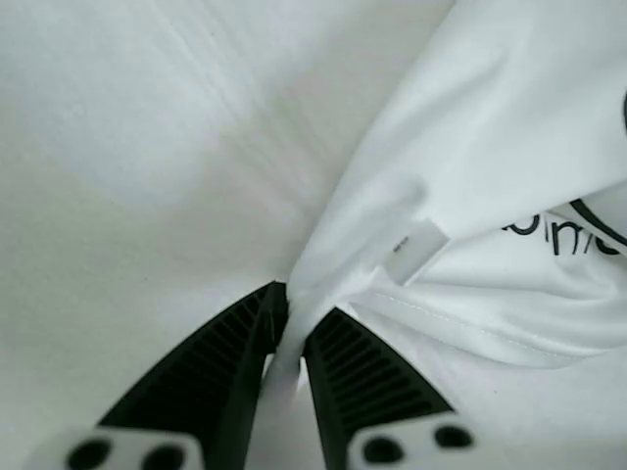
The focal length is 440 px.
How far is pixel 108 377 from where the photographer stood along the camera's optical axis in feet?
0.69

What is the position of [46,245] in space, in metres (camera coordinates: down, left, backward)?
(0.006, 0.103, -0.180)

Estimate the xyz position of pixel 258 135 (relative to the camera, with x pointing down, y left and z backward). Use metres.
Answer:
(-0.034, 0.016, -0.161)

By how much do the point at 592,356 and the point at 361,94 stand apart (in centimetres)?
15.6

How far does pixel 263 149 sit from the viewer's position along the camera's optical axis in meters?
0.16

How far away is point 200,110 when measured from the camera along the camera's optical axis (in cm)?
15.7

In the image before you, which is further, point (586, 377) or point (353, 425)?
point (586, 377)

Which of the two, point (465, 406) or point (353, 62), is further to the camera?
point (465, 406)

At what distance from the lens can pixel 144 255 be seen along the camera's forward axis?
0.18 metres

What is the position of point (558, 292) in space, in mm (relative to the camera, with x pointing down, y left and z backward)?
(23, -95, -167)

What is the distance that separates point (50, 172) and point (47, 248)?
3.3 cm

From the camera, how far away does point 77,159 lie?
165mm

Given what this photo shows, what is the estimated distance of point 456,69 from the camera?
0.13 metres

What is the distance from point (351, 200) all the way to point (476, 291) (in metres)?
0.06

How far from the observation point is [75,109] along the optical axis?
157 mm

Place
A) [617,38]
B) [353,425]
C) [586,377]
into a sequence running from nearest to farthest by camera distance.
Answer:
[353,425] < [617,38] < [586,377]

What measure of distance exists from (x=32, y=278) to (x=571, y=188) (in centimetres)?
20.6

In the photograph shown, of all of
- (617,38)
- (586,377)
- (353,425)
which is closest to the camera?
(353,425)

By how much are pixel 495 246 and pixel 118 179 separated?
0.456 feet

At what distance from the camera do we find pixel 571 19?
0.422ft

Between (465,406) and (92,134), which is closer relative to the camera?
(92,134)

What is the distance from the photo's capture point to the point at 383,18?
5.70 inches

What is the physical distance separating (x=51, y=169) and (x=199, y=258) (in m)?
0.06
